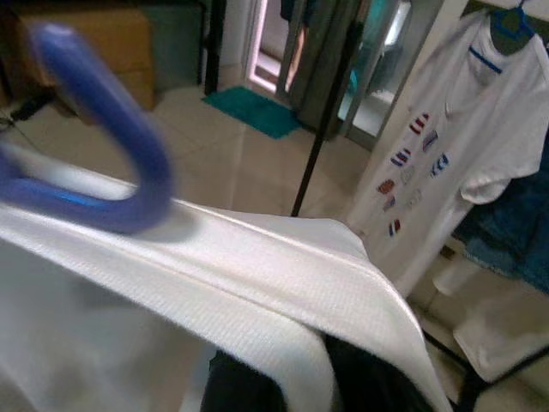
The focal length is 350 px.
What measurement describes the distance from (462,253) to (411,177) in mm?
195

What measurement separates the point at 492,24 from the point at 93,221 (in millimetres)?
763

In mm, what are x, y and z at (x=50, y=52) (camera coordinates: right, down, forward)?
(-51, -33, 75)

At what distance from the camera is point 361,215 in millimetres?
933

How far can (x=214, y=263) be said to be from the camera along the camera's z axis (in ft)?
0.238

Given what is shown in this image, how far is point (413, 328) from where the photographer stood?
8.3 centimetres

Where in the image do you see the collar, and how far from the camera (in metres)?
[256,283], 0.071 metres

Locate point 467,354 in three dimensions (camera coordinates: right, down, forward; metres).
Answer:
(0.447, 0.356, 0.795)

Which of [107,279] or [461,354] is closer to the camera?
[107,279]

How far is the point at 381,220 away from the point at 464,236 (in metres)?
0.221

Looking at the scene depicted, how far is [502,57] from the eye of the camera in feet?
1.883

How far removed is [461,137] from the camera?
0.628m

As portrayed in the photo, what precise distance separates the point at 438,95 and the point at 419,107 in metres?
0.050

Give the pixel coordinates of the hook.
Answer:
(149, 163)

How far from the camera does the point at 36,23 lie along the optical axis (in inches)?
45.12

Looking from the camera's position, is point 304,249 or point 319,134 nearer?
point 304,249

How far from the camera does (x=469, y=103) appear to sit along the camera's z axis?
62.8 centimetres

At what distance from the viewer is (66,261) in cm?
6.5

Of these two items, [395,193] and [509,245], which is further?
[395,193]
